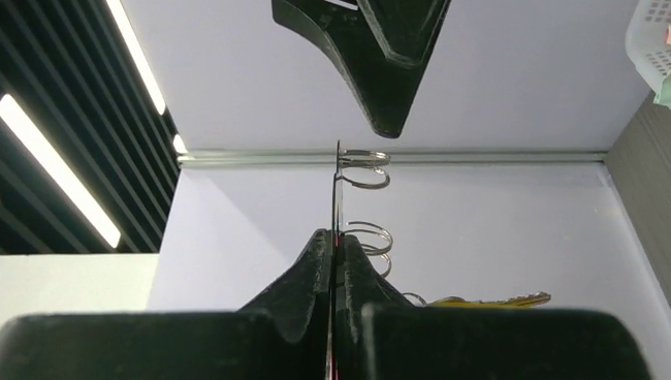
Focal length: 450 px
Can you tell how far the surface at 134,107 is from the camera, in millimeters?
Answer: I'd say 3004 mm.
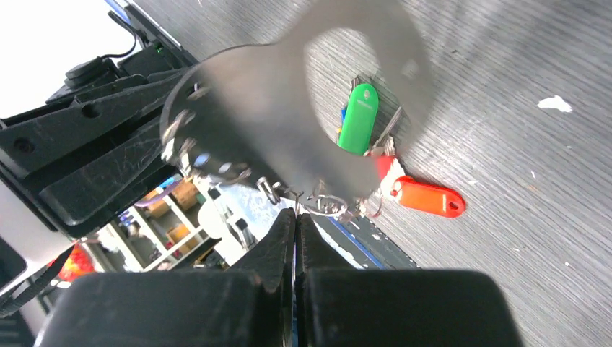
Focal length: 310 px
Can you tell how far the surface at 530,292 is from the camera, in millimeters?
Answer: I'd say 194 mm.
